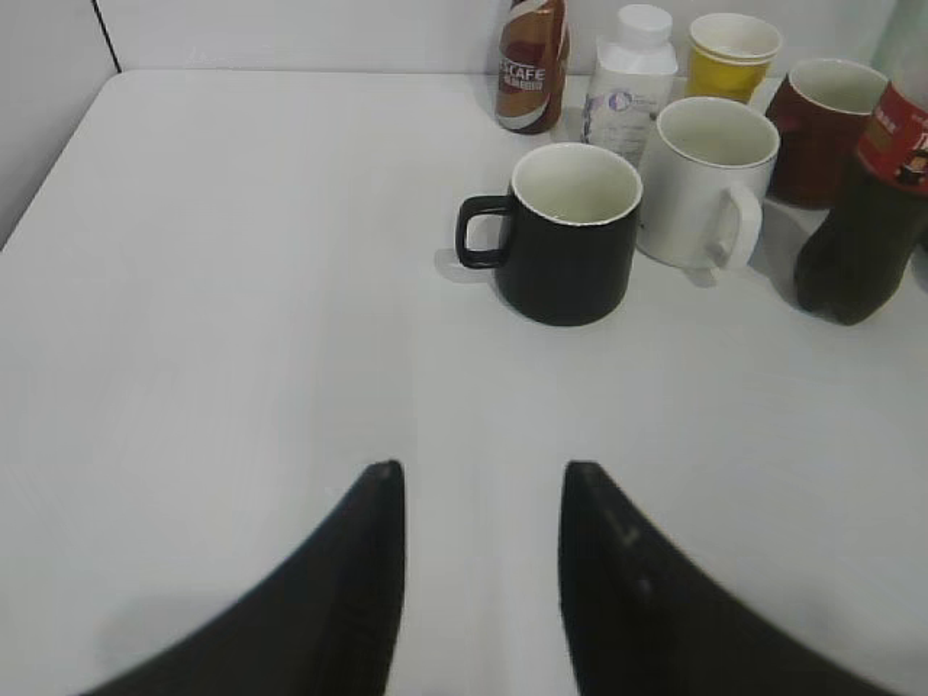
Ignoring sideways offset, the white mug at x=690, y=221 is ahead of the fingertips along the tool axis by 36.7 cm.
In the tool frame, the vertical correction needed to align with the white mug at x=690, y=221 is 3.4 cm down.
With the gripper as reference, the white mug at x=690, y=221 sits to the right.
